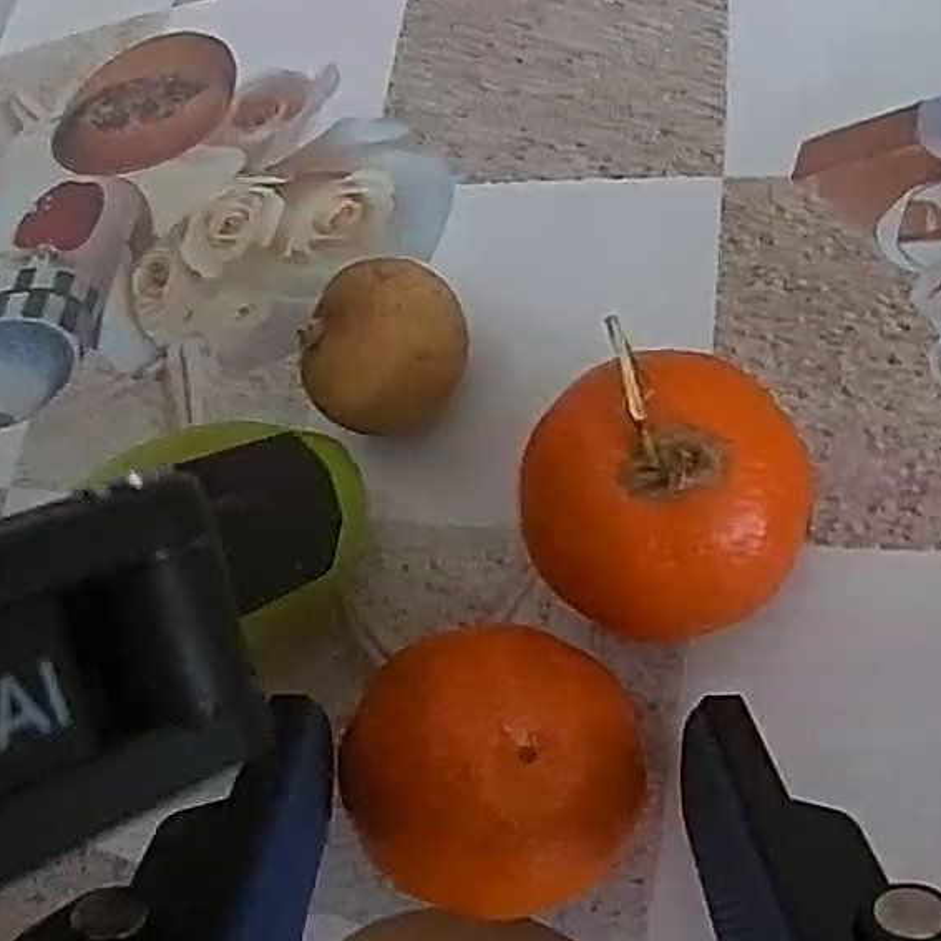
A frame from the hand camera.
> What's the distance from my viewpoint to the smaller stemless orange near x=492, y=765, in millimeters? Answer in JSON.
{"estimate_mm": 110}
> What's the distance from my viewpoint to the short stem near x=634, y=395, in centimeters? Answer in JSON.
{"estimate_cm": 11}
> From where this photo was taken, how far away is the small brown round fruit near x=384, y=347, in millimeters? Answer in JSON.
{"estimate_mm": 144}
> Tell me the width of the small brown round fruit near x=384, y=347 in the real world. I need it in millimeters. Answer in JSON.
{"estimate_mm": 24}
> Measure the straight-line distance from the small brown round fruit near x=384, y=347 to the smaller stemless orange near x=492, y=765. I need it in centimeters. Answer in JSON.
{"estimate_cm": 6}
